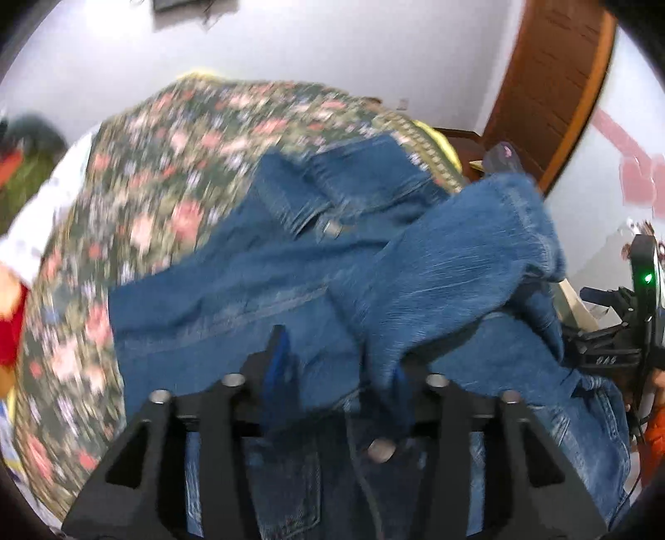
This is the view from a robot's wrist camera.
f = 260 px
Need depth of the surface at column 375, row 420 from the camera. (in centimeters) 14.8 centimeters, roughly.
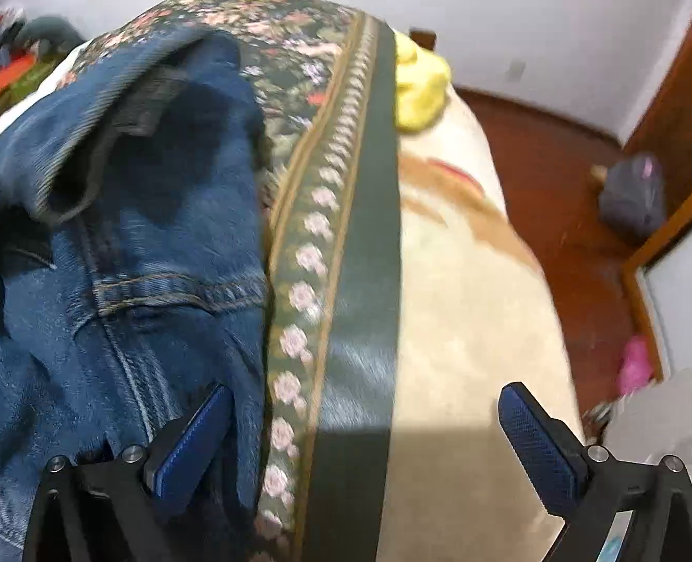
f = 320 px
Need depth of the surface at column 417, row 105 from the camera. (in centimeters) 29.5 centimeters, roughly.
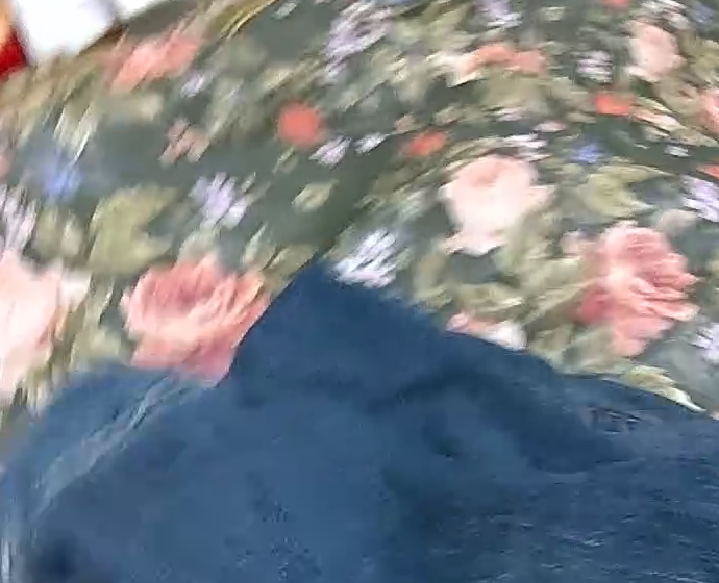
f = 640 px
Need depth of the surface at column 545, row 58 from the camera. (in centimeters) 39.5 centimeters, roughly.
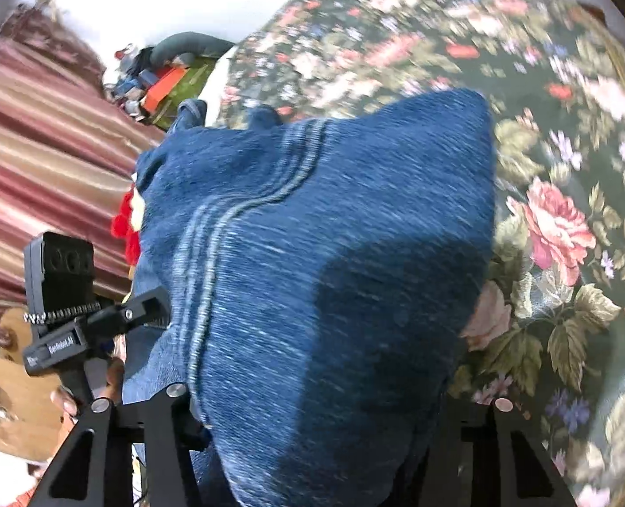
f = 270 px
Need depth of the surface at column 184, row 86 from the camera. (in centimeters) 117.3 centimeters, roughly.
